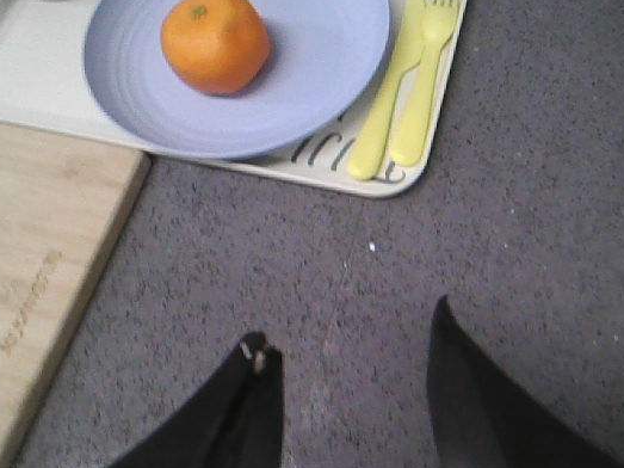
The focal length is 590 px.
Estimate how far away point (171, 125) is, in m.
0.43
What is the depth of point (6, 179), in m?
0.41
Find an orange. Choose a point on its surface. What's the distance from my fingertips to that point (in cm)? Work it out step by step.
Where the fingertips would meet: at (354, 371), depth ≈ 11.7 cm
Orange: at (215, 38), depth ≈ 38.2 cm
Ahead = object depth - fingertip depth = 38.2 - 11.7 = 26.5 cm
Right of the fingertips ≈ -8.4 cm
Down from the fingertips ≈ -14.3 cm
Distance = sqrt(ahead^2 + right^2 + down^2) = sqrt(26.5^2 + (-8.4)^2 + (-14.3)^2) = 31.3 cm
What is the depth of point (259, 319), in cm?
36.1
